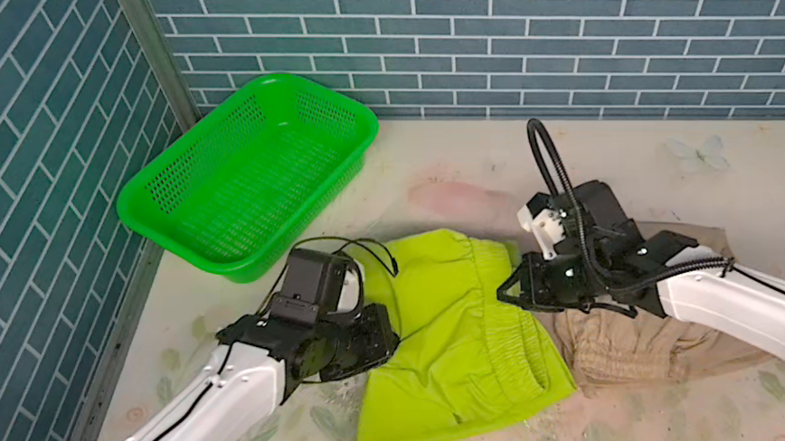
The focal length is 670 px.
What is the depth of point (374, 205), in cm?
112.7
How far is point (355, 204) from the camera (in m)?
1.13
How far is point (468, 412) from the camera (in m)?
0.82
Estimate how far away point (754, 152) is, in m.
1.23
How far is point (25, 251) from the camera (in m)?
0.82
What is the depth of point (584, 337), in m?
0.91
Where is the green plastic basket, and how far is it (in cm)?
(241, 179), 115.8 cm
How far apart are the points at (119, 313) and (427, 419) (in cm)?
55.7
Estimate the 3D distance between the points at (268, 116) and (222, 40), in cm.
15.0
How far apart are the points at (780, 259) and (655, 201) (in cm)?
21.5
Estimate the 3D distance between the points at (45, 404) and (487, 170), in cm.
72.3
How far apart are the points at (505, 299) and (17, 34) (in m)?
0.69
